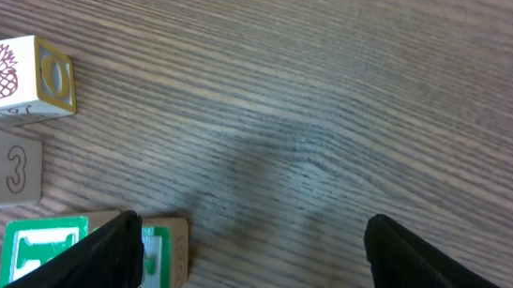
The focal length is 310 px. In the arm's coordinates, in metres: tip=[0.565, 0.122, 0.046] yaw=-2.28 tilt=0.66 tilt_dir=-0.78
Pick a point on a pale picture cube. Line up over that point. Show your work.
Pale picture cube: at (19, 81)
Going straight down, the gripper lands at: (256, 216)
Offset right in the image ≈ -0.098 m
Offset up in the image ≈ 0.054 m
Image right, in the arm's axes = (cos(yaw), sin(yaw)) = (cos(-2.28), sin(-2.28)) = (-0.651, -0.759)
Image up, in the arm's axes = (-sin(yaw), cos(yaw)) = (0.759, -0.651)
Move = offset right × image right + offset up × image up = -0.098 × (-0.651, -0.759) + 0.054 × (0.759, -0.651) = (0.105, 0.039) m
New position = tip + move = (0.565, 0.122) + (0.105, 0.039) = (0.670, 0.161) m
Length of the move = √(0.105² + 0.039²) = 0.112 m
Lined up before the move (within 0.02 m)? 0.112 ≥ 0.02, so no
